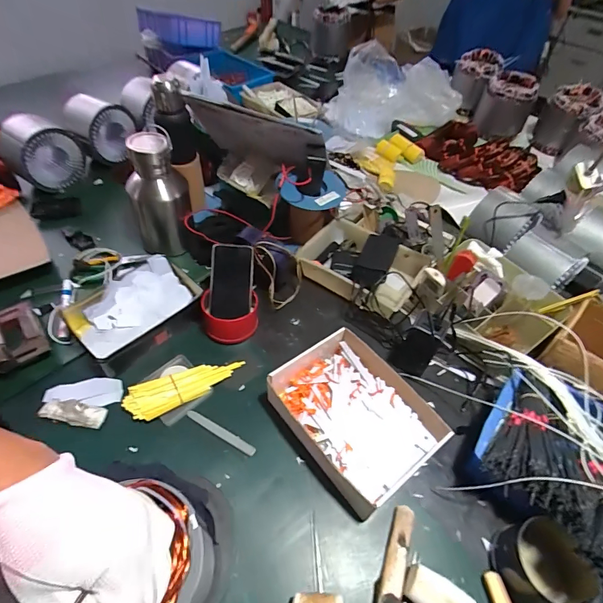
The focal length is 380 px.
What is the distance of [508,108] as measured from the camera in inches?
47.89

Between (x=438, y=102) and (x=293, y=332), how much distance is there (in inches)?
39.54

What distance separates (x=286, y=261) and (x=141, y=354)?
326 mm

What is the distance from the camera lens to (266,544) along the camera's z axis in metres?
0.529

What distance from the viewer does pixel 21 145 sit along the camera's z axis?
88.7cm

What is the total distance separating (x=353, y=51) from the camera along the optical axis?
1188 millimetres

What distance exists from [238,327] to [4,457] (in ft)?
1.440

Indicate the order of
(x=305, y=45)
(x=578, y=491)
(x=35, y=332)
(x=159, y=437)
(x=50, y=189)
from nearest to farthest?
(x=578, y=491) < (x=159, y=437) < (x=35, y=332) < (x=50, y=189) < (x=305, y=45)

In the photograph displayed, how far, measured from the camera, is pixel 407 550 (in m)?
0.513

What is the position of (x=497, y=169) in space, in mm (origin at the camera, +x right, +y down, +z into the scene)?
(551, -370, 1066)

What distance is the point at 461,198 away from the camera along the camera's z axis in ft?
3.454

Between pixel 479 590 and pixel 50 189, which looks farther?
pixel 50 189

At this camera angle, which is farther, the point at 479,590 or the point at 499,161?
the point at 499,161

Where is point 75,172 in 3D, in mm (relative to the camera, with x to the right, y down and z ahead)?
(-587, -337, 987)

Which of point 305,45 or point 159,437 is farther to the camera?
point 305,45

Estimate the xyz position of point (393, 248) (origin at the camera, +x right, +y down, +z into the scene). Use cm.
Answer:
(19.0, -10.9, 78.3)

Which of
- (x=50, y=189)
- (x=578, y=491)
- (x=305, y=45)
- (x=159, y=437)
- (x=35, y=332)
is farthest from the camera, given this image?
(x=305, y=45)

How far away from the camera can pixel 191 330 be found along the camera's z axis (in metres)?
0.708

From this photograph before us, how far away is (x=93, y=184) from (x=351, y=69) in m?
0.868

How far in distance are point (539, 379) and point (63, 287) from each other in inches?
35.04

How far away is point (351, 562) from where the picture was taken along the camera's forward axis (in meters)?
0.513

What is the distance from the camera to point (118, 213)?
0.954 m

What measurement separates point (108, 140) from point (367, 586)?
1.133 metres
